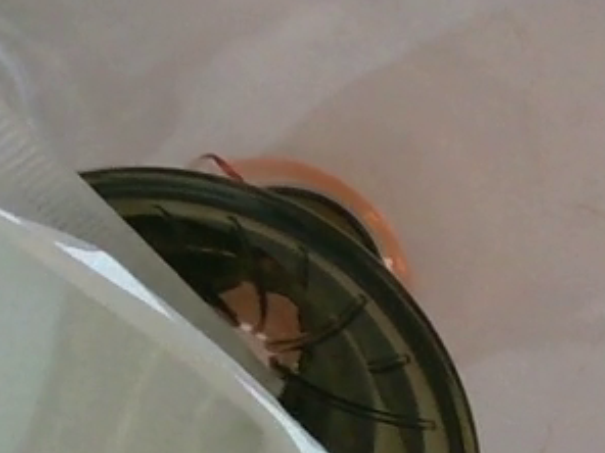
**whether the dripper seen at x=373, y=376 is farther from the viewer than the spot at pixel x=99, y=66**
No

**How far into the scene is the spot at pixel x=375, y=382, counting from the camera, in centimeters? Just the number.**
14.0

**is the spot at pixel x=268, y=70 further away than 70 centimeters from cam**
No

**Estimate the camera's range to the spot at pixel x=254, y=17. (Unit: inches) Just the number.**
11.1

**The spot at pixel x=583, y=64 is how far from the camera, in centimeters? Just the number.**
27.4

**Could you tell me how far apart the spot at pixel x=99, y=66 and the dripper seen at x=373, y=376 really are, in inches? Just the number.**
7.5

